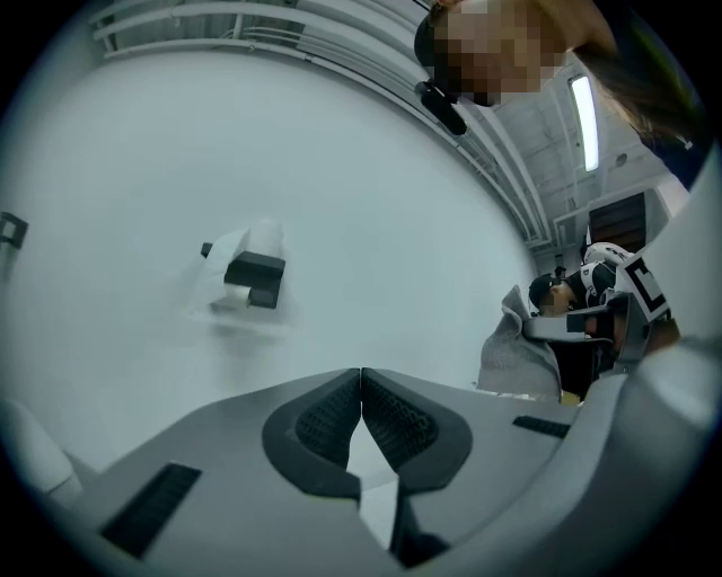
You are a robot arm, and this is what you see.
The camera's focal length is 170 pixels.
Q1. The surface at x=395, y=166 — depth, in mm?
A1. 736

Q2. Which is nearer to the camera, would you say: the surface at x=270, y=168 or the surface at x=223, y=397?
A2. surface at x=223, y=397

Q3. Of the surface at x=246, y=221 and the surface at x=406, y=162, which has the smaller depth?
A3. surface at x=246, y=221

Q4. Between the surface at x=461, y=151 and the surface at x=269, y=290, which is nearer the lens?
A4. surface at x=269, y=290

